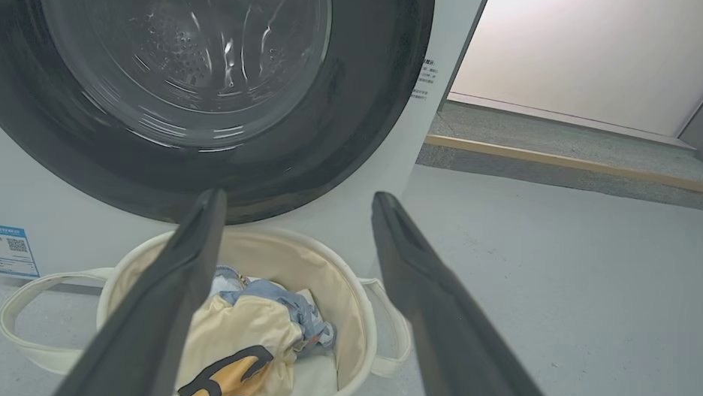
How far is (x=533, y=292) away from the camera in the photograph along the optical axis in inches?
36.34

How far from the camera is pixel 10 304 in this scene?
1.197 feet

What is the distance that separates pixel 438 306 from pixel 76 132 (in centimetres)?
45.9

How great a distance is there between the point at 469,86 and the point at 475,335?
1645 mm

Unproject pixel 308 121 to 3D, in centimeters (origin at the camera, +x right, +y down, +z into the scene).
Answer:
(-5.0, -8.8, 41.9)

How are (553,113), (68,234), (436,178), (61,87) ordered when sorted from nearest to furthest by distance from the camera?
(61,87), (68,234), (436,178), (553,113)

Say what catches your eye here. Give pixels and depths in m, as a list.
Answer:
- door [177, 42]: 0.400 m

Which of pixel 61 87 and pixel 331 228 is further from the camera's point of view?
pixel 331 228

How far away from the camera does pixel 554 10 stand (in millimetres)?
1425

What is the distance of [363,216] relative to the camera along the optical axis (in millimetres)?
550

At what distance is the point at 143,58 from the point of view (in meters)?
0.403

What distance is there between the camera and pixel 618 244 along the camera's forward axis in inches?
47.09

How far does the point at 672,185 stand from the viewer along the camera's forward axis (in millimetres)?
1484

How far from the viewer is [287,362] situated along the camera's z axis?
1.402ft

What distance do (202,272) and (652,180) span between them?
5.895 feet

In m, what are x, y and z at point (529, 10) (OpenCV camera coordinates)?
(0.682, -0.719, 1.407)

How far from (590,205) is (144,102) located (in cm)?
143.8

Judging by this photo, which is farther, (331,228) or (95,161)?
(331,228)
